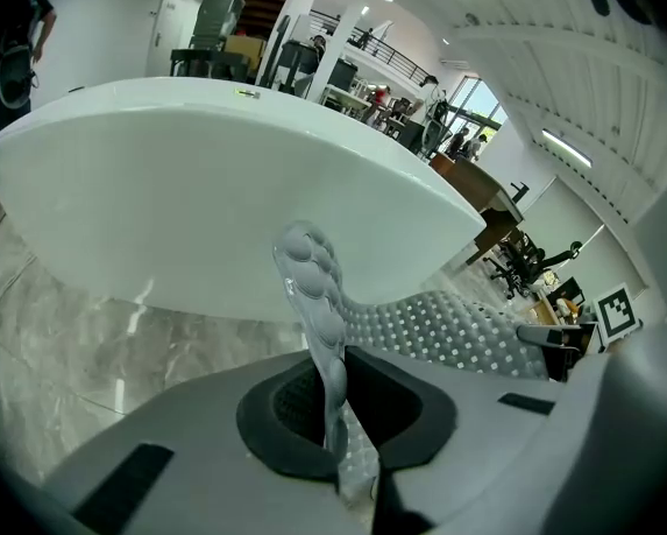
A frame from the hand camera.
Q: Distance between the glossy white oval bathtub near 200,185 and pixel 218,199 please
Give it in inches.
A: 1 in.
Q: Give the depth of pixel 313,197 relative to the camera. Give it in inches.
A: 9 in.
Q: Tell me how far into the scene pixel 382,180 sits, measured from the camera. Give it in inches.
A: 8 in.
